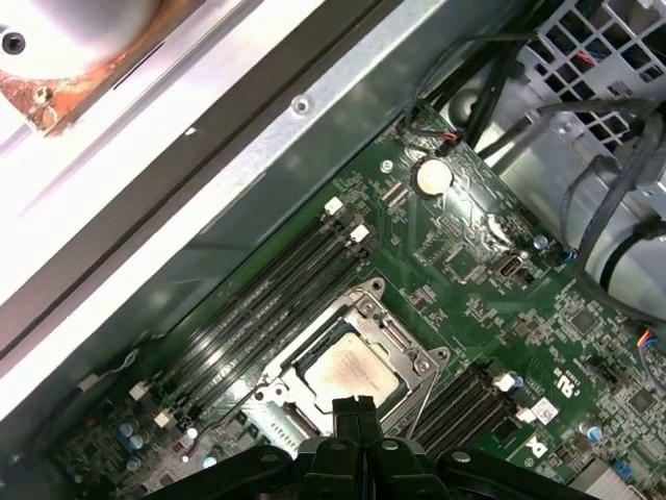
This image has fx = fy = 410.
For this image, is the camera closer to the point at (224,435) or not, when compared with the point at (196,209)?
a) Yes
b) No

b) No

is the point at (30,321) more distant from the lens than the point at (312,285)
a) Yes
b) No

b) No

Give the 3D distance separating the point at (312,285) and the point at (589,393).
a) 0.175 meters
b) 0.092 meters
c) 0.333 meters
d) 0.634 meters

a) 0.175 meters

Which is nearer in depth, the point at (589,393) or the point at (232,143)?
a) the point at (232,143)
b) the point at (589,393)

a) the point at (232,143)

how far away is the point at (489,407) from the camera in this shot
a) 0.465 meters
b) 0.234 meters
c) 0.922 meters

b) 0.234 meters

